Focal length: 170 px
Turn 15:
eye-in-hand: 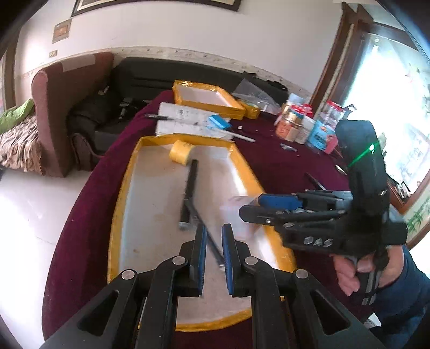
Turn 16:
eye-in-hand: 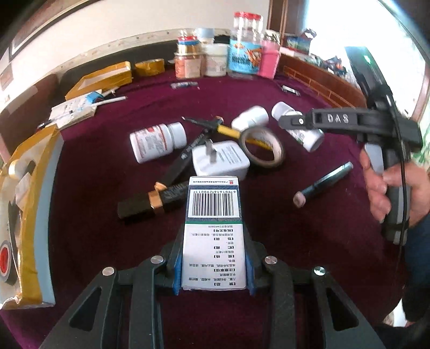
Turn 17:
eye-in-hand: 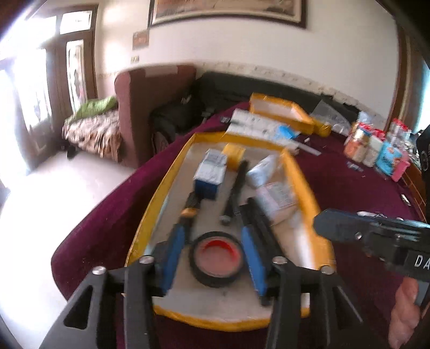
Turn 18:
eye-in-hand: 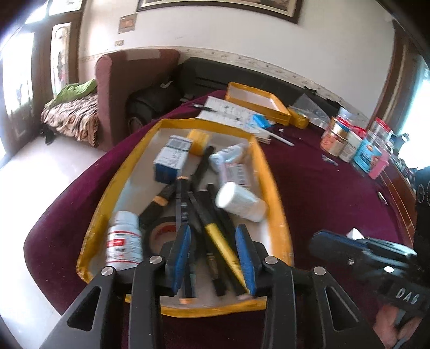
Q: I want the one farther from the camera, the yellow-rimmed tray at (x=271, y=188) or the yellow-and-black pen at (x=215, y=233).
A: yellow-rimmed tray
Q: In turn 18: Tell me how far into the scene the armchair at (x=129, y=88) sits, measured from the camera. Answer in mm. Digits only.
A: 1016
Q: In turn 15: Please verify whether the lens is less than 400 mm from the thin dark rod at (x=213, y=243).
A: yes
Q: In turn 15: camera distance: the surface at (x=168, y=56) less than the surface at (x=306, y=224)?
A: no
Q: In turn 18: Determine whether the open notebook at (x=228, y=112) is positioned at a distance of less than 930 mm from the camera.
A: yes
